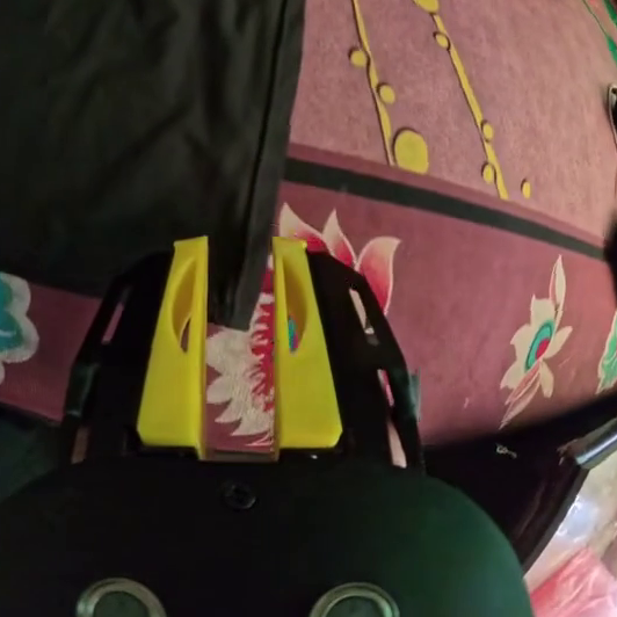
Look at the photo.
How far is the spot at pixel 6,327 from me, looking through this camera?
It's about 18.8 centimetres away.
Which of these is closer to the viewer: the spot at pixel 426,81 or the spot at pixel 81,111?
The spot at pixel 81,111 is closest.
For this image, determine the depth of the spot at pixel 132,101.
The depth is 18.2 centimetres.
What distance separates the spot at pixel 346,64 from the camera?
Close to 23.2 centimetres.
Distance from the spot at pixel 33,72 to the spot at pixel 6,327?
Just about 21.6 centimetres.
How far off is the spot at pixel 33,72 from whoever took this picture?
About 14.6 centimetres.
distance from camera to the spot at pixel 135,62?
It's roughly 17.4 centimetres from the lens.
